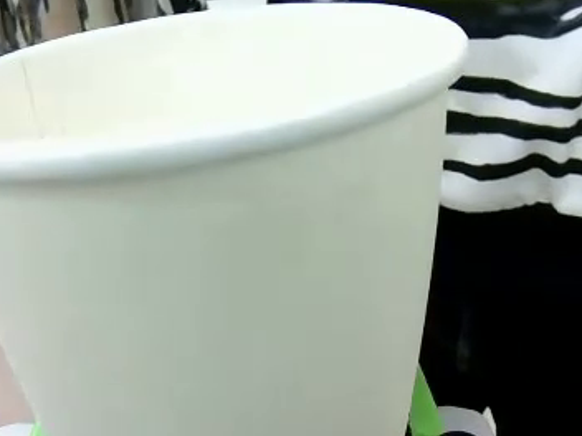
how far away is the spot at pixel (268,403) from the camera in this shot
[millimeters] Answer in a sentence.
The spot at pixel (268,403) appears at a camera distance of 72 millimeters.
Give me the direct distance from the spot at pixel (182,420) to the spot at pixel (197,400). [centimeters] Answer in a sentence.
The real-world distance between the spot at pixel (182,420) and the spot at pixel (197,400) is approximately 0.4 centimeters.
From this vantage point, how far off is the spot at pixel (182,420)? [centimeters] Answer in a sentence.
The range from the camera to the spot at pixel (182,420) is 7.2 centimeters.
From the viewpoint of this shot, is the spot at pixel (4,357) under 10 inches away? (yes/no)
No
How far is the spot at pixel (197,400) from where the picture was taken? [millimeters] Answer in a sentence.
The spot at pixel (197,400) has a depth from the camera of 70 millimeters.
